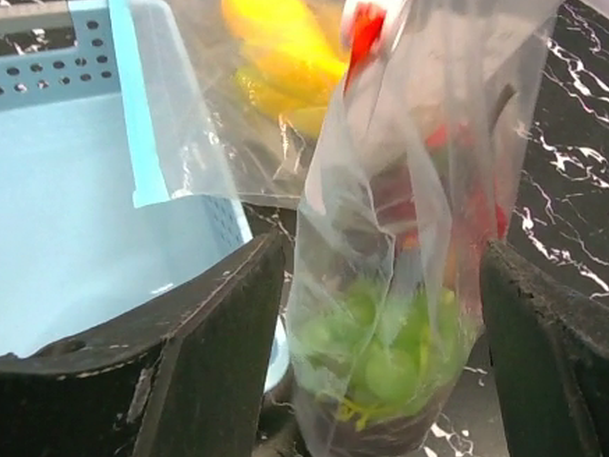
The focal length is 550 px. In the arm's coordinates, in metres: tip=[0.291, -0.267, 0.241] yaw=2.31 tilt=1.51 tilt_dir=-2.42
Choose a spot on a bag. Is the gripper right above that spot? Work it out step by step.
Bag: pixel (411, 186)
Spot straight below the gripper: (333, 345)
Gap right in the picture ≈ 0.010 m
Gap up in the picture ≈ 0.025 m
Picture right, in the arm's axes = (cos(yaw), sin(yaw)) = (cos(2.31), sin(2.31)) = (-0.674, 0.739)
Picture up, in the arm's axes = (-sin(yaw), cos(yaw)) = (-0.739, -0.674)
Move = gap right × picture right + gap up × picture up = 0.010 × (-0.674, 0.739) + 0.025 × (-0.739, -0.674) = (-0.025, -0.009) m
Goal = tip + move = (0.291, -0.267) + (-0.025, -0.009) = (0.266, -0.276) m
Length of the move = √((-0.025)² + (-0.009)²) = 0.027 m
Lined up (within 0.02 m)? 0.027 ≥ 0.02, so no
